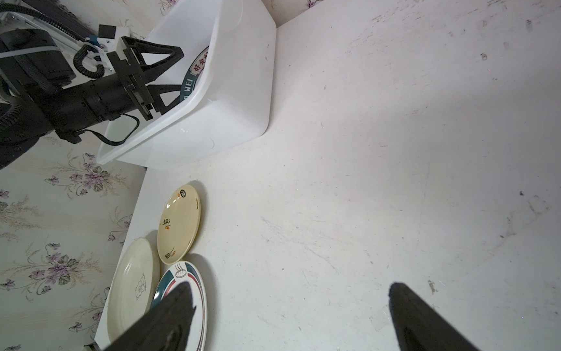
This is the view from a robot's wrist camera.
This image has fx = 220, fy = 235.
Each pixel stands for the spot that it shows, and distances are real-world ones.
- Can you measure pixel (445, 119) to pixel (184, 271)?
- 45 centimeters
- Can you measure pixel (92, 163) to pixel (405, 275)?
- 82 centimeters
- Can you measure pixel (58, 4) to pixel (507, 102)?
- 98 centimeters
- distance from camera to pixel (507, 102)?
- 20 centimeters
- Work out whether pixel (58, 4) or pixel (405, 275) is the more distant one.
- pixel (58, 4)
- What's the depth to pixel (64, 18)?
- 61 centimeters
